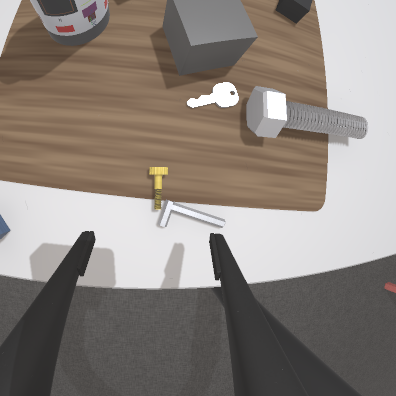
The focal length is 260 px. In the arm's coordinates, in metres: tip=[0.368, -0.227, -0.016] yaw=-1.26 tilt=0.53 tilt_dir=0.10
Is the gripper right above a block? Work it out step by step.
Block: at (206, 27)
Spot straight below the gripper: (148, 222)
Offset right in the image ≈ 0.029 m
Offset up in the image ≈ 0.117 m
Image right, in the arm's axes = (cos(yaw), sin(yaw)) = (cos(-1.26), sin(-1.26)) = (0.306, -0.952)
Image up, in the arm's axes = (-sin(yaw), cos(yaw)) = (0.952, 0.306)
Move = offset right * image right + offset up * image up = 0.029 * (0.306, -0.952) + 0.117 * (0.952, 0.306) = (0.120, 0.008) m
Target = tip + move = (0.368, -0.227) + (0.120, 0.008) = (0.488, -0.219) m
Distance to move = sqrt(0.120^2 + 0.008^2) = 0.120 m
Lined up (within 0.02 m)? 0.120 >= 0.02, so no
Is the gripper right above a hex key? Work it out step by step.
Hex key: at (187, 213)
Spot straight below the gripper: (148, 222)
Offset right in the image ≈ 0.025 m
Offset up in the image ≈ 0.007 m
Image right, in the arm's axes = (cos(yaw), sin(yaw)) = (cos(-1.26), sin(-1.26)) = (0.306, -0.952)
Image up, in the arm's axes = (-sin(yaw), cos(yaw)) = (0.952, 0.306)
Move = offset right * image right + offset up * image up = 0.025 * (0.306, -0.952) + 0.007 * (0.952, 0.306) = (0.014, -0.022) m
Target = tip + move = (0.368, -0.227) + (0.014, -0.022) = (0.382, -0.249) m
Distance to move = sqrt(0.014^2 + (-0.022)^2) = 0.026 m
Lined up (within 0.02 m)? 0.026 >= 0.02, so no
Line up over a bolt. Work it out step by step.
Bolt: at (158, 183)
Spot straight below the gripper: (148, 222)
Offset right in the image ≈ 0.005 m
Offset up in the image ≈ 0.026 m
Image right, in the arm's axes = (cos(yaw), sin(yaw)) = (cos(-1.26), sin(-1.26)) = (0.306, -0.952)
Image up, in the arm's axes = (-sin(yaw), cos(yaw)) = (0.952, 0.306)
Move = offset right * image right + offset up * image up = 0.005 * (0.306, -0.952) + 0.026 * (0.952, 0.306) = (0.026, 0.003) m
Target = tip + move = (0.368, -0.227) + (0.026, 0.003) = (0.394, -0.224) m
Distance to move = sqrt(0.026^2 + 0.003^2) = 0.026 m
Already lined up (within 0.02 m)? 0.026 >= 0.02, so no
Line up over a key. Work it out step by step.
Key: at (217, 97)
Spot straight below the gripper: (148, 222)
Offset right in the image ≈ 0.047 m
Offset up in the image ≈ 0.087 m
Image right, in the arm's axes = (cos(yaw), sin(yaw)) = (cos(-1.26), sin(-1.26)) = (0.306, -0.952)
Image up, in the arm's axes = (-sin(yaw), cos(yaw)) = (0.952, 0.306)
Move = offset right * image right + offset up * image up = 0.047 * (0.306, -0.952) + 0.087 * (0.952, 0.306) = (0.097, -0.018) m
Target = tip + move = (0.368, -0.227) + (0.097, -0.018) = (0.465, -0.245) m
Distance to move = sqrt(0.097^2 + (-0.018)^2) = 0.099 m
Already lined up (within 0.02 m)? 0.099 >= 0.02, so no
